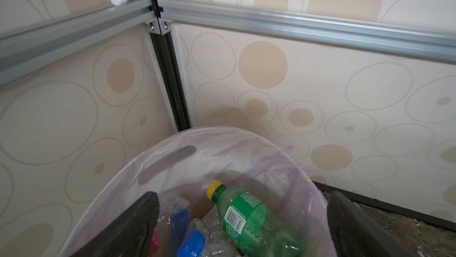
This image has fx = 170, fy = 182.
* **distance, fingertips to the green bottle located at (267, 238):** 15.5 cm
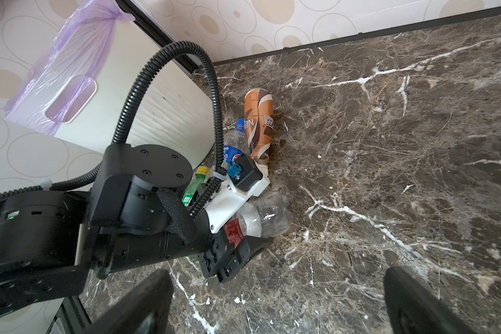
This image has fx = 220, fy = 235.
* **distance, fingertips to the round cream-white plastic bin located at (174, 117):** 42.8 cm
